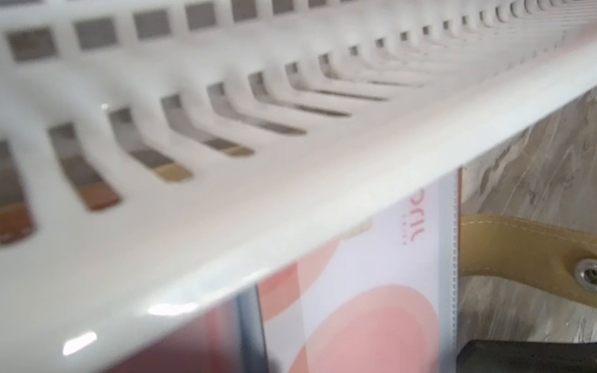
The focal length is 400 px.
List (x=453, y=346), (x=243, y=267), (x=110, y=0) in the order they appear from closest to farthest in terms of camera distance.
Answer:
(x=243, y=267), (x=110, y=0), (x=453, y=346)

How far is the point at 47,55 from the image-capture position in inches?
2.39

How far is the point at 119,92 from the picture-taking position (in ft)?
0.22

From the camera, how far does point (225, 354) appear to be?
0.08m

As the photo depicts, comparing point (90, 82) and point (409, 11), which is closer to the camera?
point (90, 82)

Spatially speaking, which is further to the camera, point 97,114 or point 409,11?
point 409,11

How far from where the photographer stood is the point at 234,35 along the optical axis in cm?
7.9

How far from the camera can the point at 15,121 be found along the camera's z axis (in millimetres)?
59

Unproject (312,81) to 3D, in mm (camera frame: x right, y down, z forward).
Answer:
(3, -22, 93)

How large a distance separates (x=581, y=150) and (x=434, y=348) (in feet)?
0.47

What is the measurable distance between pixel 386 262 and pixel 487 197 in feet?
0.24

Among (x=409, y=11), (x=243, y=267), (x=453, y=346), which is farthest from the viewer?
(x=453, y=346)

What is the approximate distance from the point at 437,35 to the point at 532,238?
0.205 ft

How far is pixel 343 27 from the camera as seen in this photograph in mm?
96

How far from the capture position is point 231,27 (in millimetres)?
78

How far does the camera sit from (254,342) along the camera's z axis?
8.6 cm

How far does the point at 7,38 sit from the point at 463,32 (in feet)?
0.38

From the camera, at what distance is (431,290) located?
118mm

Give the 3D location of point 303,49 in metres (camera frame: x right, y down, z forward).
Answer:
(0.001, -0.028, 0.090)

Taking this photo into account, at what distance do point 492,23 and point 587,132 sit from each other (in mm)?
115

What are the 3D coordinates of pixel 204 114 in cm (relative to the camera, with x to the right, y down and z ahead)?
(-1.9, -1.3, 7.7)

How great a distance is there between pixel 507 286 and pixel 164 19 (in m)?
0.17

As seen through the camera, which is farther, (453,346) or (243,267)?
(453,346)
